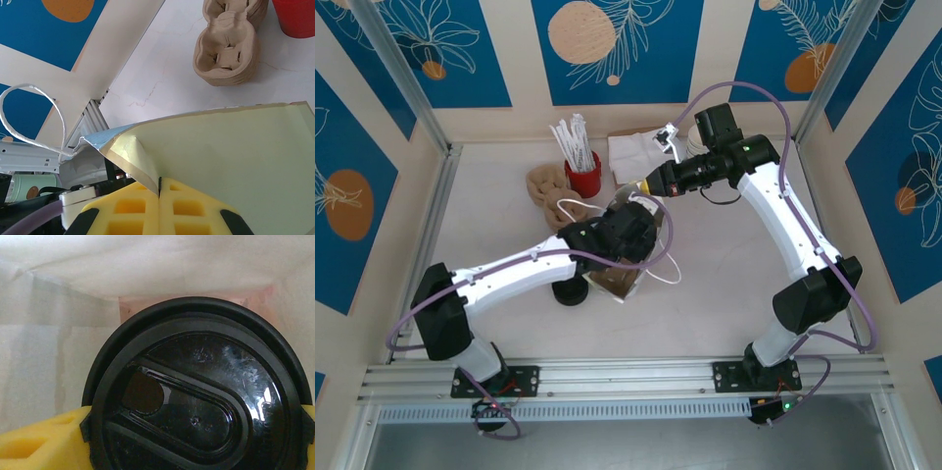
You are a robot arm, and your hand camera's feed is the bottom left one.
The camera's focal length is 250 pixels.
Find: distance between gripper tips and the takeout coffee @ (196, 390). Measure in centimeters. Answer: ~1.4 centimeters
